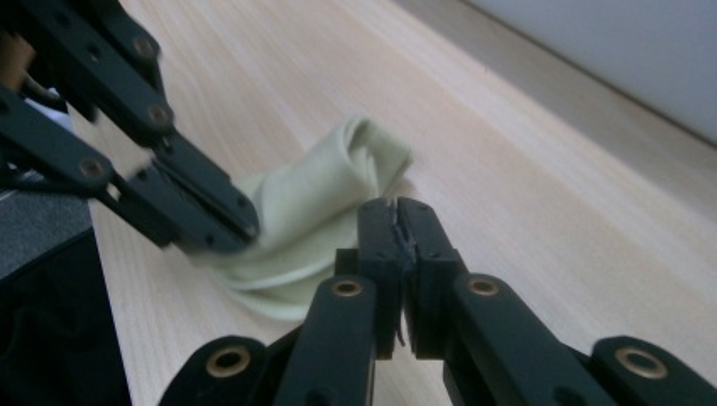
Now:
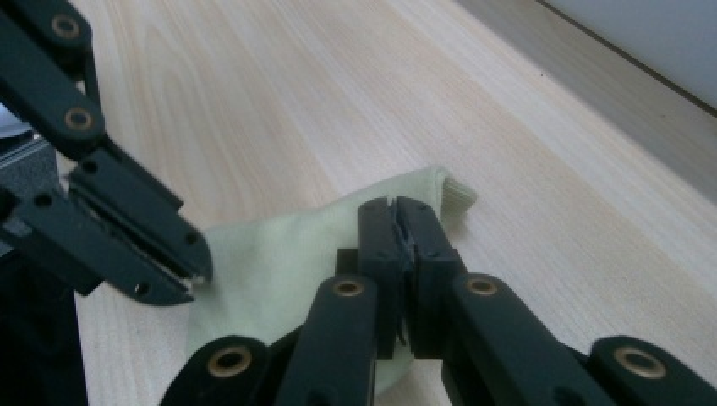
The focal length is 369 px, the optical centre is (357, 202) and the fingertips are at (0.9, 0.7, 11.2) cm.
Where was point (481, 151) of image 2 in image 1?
[436, 132]
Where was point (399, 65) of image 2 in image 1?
[368, 68]
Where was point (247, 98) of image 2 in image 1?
[242, 104]
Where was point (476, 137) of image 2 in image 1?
[432, 122]
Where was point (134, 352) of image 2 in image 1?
[157, 309]
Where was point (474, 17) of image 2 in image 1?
[430, 29]
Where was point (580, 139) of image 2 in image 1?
[516, 118]
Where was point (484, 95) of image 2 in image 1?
[439, 89]
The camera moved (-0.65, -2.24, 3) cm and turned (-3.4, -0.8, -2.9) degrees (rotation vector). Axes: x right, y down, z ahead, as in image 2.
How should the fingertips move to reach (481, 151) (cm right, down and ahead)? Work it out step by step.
Same point in image 1: (436, 132)
Lens distortion: small
With the camera's turn undone = (436, 132) rotated by (3.4, 0.8, 2.9) degrees = (447, 113)
Parallax in y = 113 − 151 = -38 px
Pixels from centre = 113 − 202 = -89 px
Depth = (focal length × move down − pixels from centre × move ahead) ÷ parallax = (369 × (-2.24) − (-89) × 3) ÷ (-38) = (-826.56 − (-267)) ÷ (-38) = -559.56 ÷ (-38) = 14.7 cm
Right of the camera = (x − centre x) × depth ÷ focal length = (481 − 357) × 14.7 ÷ 369 = 4.9 cm
Down from the camera = (y − centre y) × depth ÷ focal length = (151 − 202) × 14.7 ÷ 369 = -2.0 cm
Offset = (right, down, depth) − fingertips = (4.9, -2.0, 14.7) − (0.9, 0.7, 11.2) = (4.0, -2.7, 3.5) cm
Between the fingers? no
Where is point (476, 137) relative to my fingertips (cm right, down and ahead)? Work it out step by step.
Same point in image 1: (432, 122)
Lens distortion: small
With the camera's turn undone = (432, 122) rotated by (3.4, 0.8, 2.9) degrees = (443, 103)
Parallax in y = 103 − 137 = -34 px
Pixels from centre = 103 − 202 = -99 px
Depth = (focal length × move down − pixels from centre × move ahead) ÷ parallax = (369 × (-2.24) − (-99) × 3) ÷ (-34) = (-826.56 − (-297)) ÷ (-34) = -529.56 ÷ (-34) = 15.6 cm
Right of the camera = (x − centre x) × depth ÷ focal length = (476 − 357) × 15.6 ÷ 369 = 5.0 cm
Down from the camera = (y − centre y) × depth ÷ focal length = (137 − 202) × 15.6 ÷ 369 = -2.7 cm
Offset = (right, down, depth) − fingertips = (5.0, -2.7, 15.6) − (0.9, 0.7, 11.2) = (4.1, -3.4, 4.4) cm
Between the fingers? no
